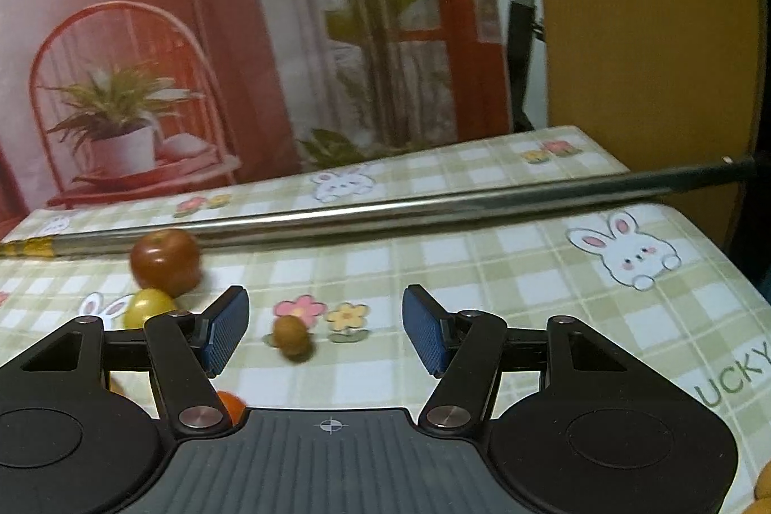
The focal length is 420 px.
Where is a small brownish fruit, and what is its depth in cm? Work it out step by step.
Pixel: (290, 333)
Endpoints: (274, 343), (308, 332)
Apparent span = sqrt((308 - 274)^2 + (343 - 332)^2) = 36 px
Physical span: about 2.4 cm
Distance from the camera = focal length * physical span / apparent span = 420 * 2.4 / 36 = 28.0 cm
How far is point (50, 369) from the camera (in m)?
0.067
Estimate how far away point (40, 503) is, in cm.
3.1
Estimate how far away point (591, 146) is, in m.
0.445
